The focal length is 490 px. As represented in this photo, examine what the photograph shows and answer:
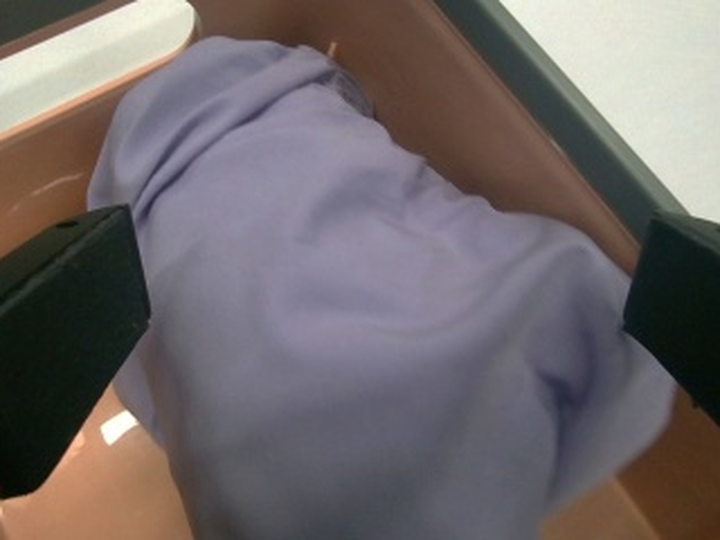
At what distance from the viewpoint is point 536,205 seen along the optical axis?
0.420ft

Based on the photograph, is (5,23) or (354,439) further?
(5,23)

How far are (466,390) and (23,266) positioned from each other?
0.072 metres

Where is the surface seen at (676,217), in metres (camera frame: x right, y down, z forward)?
(0.051, -0.009, 0.079)

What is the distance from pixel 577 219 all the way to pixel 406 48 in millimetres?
69

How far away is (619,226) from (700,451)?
62 millimetres

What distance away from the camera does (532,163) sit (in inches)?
4.84

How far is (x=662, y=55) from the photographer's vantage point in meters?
0.217

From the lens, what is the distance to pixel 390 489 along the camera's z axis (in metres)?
0.081

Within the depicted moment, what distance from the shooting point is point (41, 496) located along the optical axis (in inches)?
5.81

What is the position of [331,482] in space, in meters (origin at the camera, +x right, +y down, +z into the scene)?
(-0.005, 0.035, 0.081)

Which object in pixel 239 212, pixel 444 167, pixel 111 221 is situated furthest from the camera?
pixel 444 167

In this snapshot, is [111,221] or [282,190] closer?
[111,221]

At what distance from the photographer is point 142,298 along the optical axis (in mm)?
94

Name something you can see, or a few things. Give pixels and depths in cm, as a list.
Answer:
- crumpled lavender cloth [361,313]: 8.9 cm

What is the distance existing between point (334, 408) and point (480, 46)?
3.68 inches

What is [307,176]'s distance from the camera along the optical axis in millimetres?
104

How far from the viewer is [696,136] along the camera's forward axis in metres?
0.205
